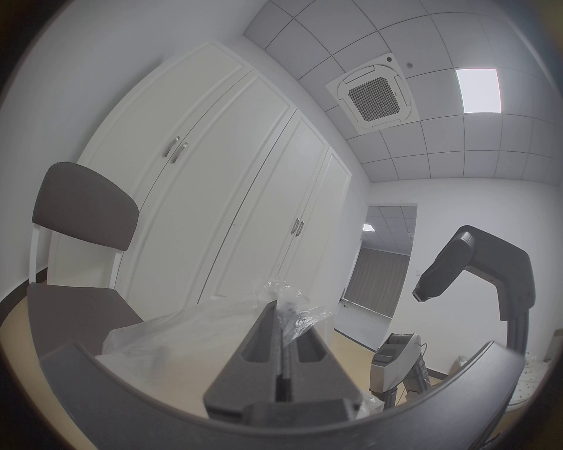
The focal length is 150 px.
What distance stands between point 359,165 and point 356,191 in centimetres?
53.2

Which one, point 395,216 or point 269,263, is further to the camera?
point 395,216

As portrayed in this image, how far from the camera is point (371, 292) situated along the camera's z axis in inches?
218.28

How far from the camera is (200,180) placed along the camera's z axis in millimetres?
625

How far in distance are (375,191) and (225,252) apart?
307.7cm

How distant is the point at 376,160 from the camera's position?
224.4cm

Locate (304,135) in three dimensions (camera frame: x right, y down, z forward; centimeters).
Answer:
(16.1, -62.4, 95.2)

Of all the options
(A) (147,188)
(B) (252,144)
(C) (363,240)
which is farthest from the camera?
(C) (363,240)

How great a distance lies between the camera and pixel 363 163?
248.0cm

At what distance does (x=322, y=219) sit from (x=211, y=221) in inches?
30.70

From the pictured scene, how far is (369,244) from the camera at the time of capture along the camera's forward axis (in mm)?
6234

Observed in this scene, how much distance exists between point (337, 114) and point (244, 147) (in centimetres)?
187.7

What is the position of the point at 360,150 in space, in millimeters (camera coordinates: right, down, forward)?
(1336, -1275, 2235)

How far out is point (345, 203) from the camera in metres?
2.25

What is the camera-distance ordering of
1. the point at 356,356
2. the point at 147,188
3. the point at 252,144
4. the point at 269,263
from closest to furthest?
the point at 147,188
the point at 252,144
the point at 269,263
the point at 356,356

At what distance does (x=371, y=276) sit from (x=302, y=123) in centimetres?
683.5

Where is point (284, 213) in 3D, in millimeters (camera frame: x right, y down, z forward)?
(18, -76, 909)

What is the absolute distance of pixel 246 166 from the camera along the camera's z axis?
744 millimetres

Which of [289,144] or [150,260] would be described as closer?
[150,260]

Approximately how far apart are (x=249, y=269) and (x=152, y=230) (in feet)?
1.68

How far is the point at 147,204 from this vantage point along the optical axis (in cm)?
49.8

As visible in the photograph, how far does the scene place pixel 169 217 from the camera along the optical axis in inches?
22.02
